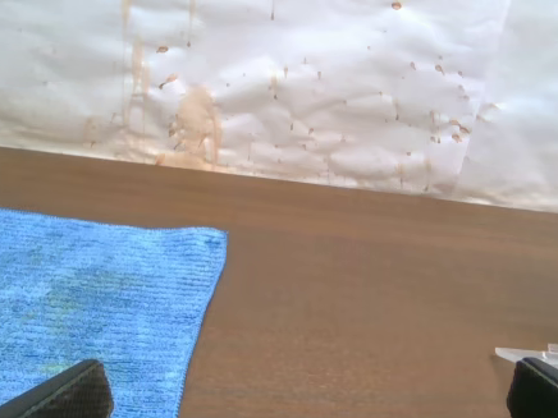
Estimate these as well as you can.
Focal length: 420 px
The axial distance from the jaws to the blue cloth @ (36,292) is 0.196 meters.
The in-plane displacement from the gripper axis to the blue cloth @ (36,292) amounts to 0.230 meters to the left and 0.122 meters down.
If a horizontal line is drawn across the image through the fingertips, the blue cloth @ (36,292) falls above it.
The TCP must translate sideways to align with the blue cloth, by 0.230 meters to the left.
